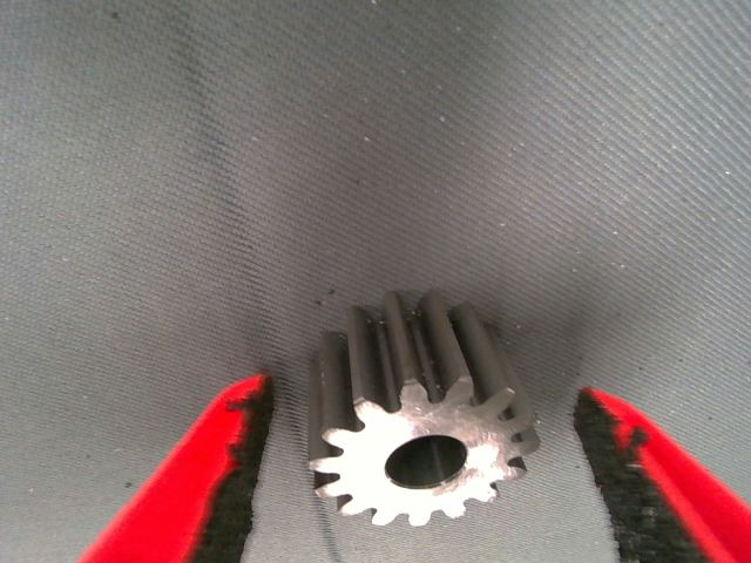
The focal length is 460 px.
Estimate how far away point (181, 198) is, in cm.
7.3
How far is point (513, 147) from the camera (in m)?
0.075
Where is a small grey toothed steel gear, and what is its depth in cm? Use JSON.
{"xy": [424, 416], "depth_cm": 7.3}
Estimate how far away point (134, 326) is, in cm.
8.5
